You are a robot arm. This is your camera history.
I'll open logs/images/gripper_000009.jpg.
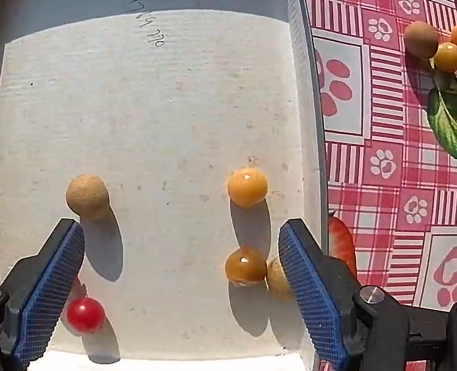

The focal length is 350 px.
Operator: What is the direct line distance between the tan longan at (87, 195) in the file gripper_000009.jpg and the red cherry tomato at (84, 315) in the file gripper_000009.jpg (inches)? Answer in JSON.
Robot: {"result_in": 2.7}
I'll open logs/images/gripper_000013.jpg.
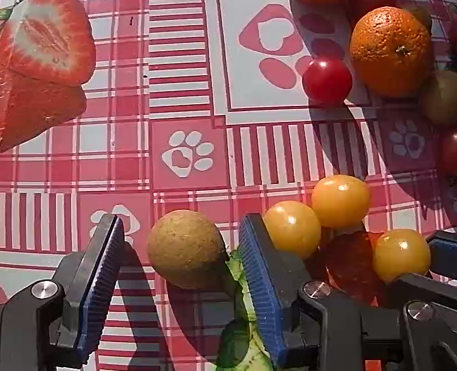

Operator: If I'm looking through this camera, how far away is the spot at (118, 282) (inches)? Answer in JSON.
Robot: {"result_in": 4.9}
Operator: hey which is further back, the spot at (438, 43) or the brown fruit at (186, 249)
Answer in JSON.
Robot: {"result": "spot at (438, 43)"}
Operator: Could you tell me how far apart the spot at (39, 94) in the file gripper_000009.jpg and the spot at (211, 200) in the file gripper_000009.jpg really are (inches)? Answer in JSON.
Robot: {"result_in": 5.0}
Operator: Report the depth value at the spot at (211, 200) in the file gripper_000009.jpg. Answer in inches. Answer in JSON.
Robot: {"result_in": 7.9}
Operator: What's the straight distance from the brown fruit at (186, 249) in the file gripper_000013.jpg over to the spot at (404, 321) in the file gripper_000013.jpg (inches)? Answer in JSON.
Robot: {"result_in": 2.6}
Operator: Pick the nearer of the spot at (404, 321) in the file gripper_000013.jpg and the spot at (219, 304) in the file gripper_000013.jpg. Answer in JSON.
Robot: {"result": "spot at (404, 321) in the file gripper_000013.jpg"}
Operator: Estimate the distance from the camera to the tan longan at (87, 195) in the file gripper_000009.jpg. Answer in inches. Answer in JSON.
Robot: {"result_in": 7.0}
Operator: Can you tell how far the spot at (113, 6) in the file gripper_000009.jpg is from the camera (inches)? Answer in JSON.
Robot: {"result_in": 7.7}
